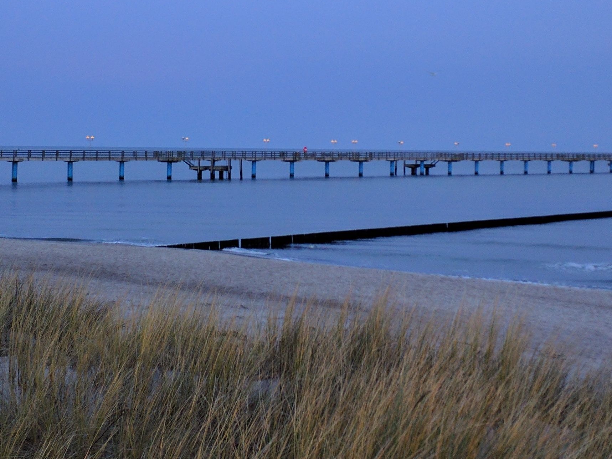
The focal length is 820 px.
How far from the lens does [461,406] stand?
14.5 ft

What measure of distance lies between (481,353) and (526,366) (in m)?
0.43

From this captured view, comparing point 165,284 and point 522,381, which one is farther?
point 165,284

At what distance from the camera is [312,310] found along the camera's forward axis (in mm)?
10238

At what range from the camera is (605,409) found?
5.59 m

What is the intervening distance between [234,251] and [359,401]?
63.9ft

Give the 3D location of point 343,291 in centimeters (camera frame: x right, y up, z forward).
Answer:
(63, -105, 1443)

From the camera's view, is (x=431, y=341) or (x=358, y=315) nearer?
(x=431, y=341)

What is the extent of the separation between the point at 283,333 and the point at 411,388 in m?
2.33

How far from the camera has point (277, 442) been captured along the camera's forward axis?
3.76 meters

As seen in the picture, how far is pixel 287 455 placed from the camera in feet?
12.0

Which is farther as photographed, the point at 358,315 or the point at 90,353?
the point at 358,315

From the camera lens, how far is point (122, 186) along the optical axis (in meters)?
78.9

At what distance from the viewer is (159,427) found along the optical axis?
3745 millimetres

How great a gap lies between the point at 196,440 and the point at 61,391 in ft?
3.46

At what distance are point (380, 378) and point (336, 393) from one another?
1.14ft

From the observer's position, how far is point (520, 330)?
709cm

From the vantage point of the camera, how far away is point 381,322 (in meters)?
6.82

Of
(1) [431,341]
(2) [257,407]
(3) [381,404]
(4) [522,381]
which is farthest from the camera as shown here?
(1) [431,341]

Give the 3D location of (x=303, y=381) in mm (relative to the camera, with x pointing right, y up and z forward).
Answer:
(-18, -906, 5098)

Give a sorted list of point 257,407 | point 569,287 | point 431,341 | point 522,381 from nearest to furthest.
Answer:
point 257,407, point 522,381, point 431,341, point 569,287

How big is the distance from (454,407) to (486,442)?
0.27 metres

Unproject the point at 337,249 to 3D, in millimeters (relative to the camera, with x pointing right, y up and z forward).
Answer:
(936, -598, 25636)
